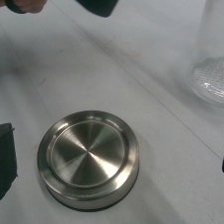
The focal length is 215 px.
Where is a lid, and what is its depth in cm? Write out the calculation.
Pixel: (89, 158)
Edge pixels: (37, 160), (138, 160)
Span in the image = 138 - 37 = 101 px
Real span: about 6.9 cm
Depth = focal length * real span / span in the image = 215 * 6.9 / 101 = 14.7 cm
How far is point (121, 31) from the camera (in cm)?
27.6
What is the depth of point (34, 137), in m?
0.185
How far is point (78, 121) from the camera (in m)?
0.167
